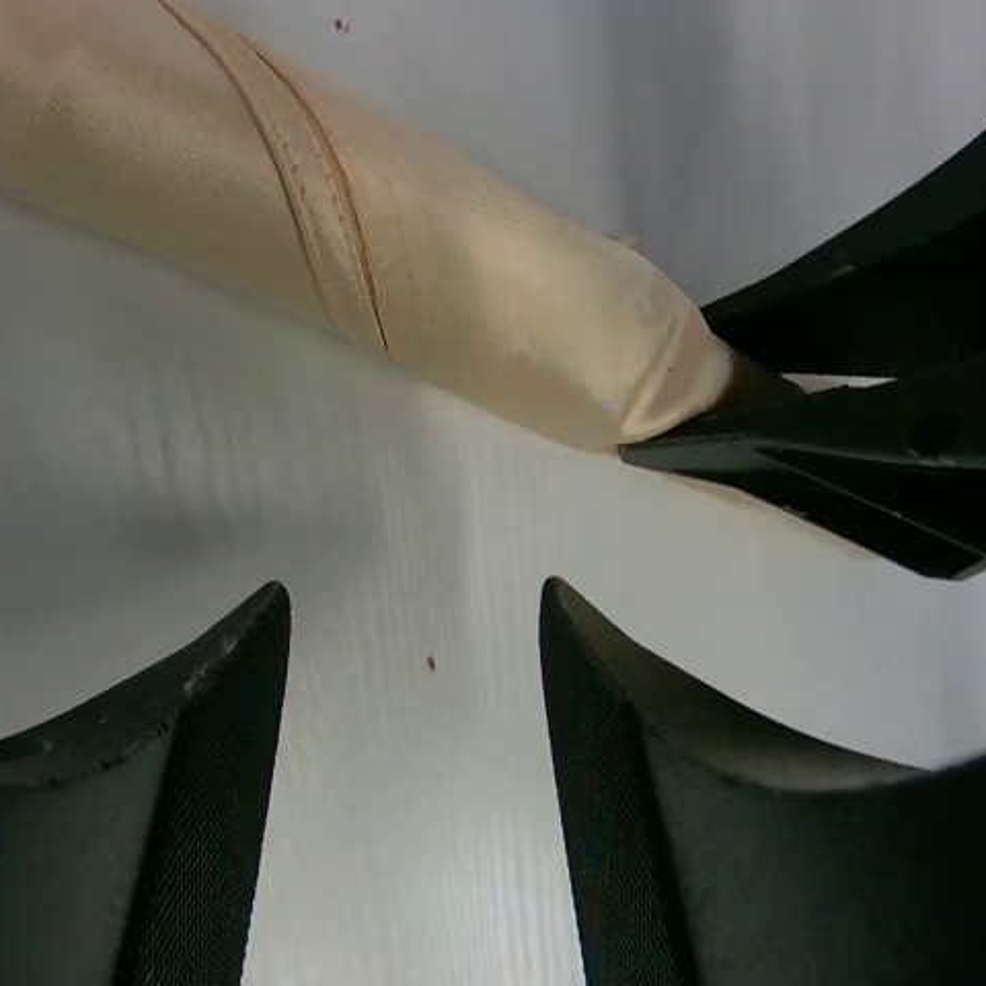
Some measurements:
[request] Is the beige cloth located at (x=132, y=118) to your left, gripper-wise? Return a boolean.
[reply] true
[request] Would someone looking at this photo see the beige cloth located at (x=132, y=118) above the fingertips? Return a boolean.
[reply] true
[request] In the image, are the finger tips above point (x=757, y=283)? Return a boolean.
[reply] false
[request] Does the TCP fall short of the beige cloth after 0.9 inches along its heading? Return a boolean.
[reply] true
